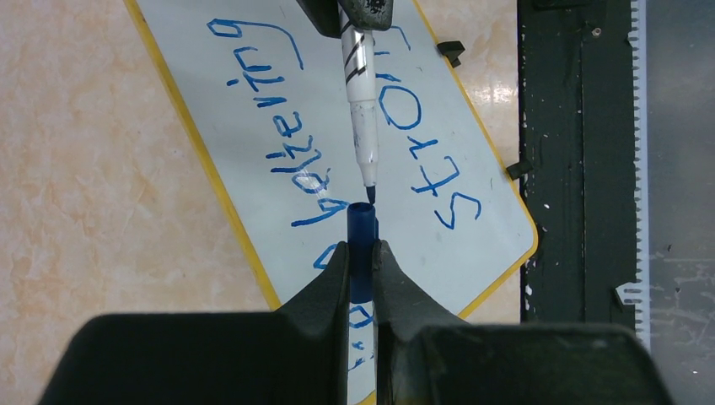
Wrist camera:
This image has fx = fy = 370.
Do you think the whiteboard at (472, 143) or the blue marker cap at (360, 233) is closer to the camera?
The blue marker cap is closest.
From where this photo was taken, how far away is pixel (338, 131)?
The camera is 27.7 cm from pixel (338, 131).
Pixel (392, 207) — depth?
28.2 cm.
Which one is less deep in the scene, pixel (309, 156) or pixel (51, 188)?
Pixel (309, 156), it seems.
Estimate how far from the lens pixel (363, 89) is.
About 11.8 cm.
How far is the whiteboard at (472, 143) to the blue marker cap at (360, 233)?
About 25.8 cm apart.
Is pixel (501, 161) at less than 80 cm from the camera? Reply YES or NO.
YES
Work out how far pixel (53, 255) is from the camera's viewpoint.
It's 46.2 cm away.
